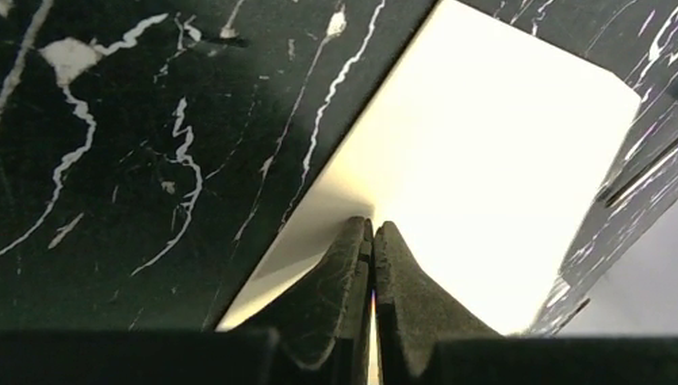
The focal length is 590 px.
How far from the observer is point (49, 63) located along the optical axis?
2.71 inches

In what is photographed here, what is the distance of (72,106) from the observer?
0.075m

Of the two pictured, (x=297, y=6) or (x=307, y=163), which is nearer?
(x=297, y=6)

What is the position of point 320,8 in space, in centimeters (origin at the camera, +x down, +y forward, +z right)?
(-2.8, 8.7, -0.3)

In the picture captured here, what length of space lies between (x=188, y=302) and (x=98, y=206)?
1.75 inches

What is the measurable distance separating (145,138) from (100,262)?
0.090ft

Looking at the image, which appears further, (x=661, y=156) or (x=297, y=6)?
(x=661, y=156)

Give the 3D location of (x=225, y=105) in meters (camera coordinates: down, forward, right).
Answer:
(-0.014, 0.091, -0.017)

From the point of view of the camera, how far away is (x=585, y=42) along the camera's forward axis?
0.155m

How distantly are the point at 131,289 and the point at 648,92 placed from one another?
0.702 ft

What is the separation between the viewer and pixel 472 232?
0.693ft

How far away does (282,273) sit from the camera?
14.4 centimetres

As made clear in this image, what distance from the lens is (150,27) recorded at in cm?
7.3

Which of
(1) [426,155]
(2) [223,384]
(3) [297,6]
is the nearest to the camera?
(2) [223,384]

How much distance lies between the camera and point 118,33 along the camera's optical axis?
0.071 metres

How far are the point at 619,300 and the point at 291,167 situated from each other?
721 mm

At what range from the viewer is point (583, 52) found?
161 millimetres

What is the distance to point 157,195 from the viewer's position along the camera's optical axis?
0.097 meters

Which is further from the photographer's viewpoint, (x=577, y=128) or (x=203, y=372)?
(x=577, y=128)

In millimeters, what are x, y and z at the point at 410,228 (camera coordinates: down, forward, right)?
(10, 169, 21)

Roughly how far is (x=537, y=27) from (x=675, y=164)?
1.159ft

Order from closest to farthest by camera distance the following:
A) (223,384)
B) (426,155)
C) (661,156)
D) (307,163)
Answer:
(223,384) → (307,163) → (426,155) → (661,156)
